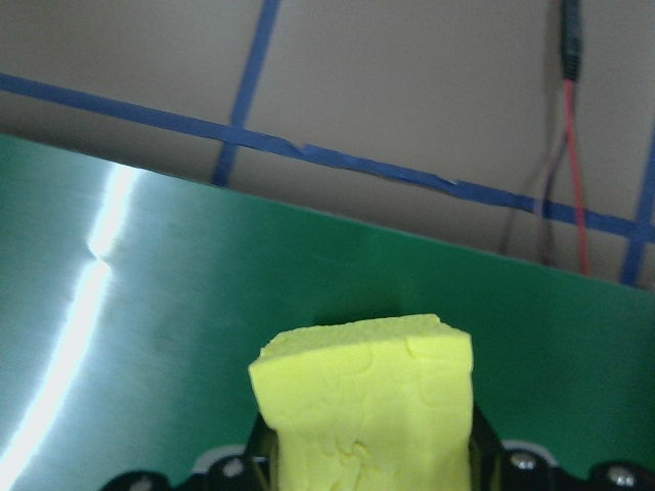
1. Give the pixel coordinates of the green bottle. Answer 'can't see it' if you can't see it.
can't see it
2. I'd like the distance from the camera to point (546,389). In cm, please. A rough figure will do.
~20 cm
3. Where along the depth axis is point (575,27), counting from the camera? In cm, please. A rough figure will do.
~27 cm
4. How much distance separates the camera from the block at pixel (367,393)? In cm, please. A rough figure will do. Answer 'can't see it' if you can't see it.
~13 cm
